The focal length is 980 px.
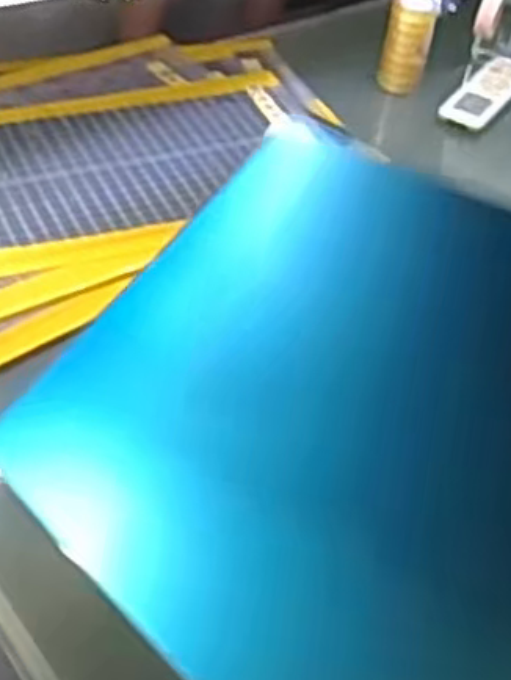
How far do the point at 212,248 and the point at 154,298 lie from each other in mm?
63

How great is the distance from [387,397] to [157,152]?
13.76 inches

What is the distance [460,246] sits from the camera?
894 mm

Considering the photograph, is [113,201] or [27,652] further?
[113,201]

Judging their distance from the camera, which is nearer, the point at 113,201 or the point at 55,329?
the point at 55,329

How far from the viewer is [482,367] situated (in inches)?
35.40

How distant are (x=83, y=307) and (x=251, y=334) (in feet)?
0.508

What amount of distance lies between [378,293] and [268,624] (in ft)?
1.026

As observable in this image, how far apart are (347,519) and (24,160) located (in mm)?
472

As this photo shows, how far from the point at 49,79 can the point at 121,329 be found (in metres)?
0.472

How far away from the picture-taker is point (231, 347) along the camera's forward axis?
844mm

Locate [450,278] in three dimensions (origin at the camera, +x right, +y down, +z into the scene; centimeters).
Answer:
(17.2, -5.6, 89.7)

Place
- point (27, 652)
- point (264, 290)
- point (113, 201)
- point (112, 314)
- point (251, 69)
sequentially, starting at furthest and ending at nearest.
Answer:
point (251, 69), point (113, 201), point (264, 290), point (112, 314), point (27, 652)

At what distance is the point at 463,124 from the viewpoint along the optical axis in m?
1.130

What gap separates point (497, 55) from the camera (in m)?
1.231

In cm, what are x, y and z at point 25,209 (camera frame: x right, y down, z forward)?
(-21.8, -12.4, 91.3)

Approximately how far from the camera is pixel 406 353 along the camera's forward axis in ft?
2.935

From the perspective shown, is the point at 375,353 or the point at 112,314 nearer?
the point at 112,314

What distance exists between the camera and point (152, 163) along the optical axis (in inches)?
39.38

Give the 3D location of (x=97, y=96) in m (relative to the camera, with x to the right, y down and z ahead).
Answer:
(-0.175, -0.271, 1.074)

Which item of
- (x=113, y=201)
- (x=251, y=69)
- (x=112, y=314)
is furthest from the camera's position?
(x=251, y=69)

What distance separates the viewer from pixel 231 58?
1178 mm

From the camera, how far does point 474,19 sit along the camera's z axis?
1182mm
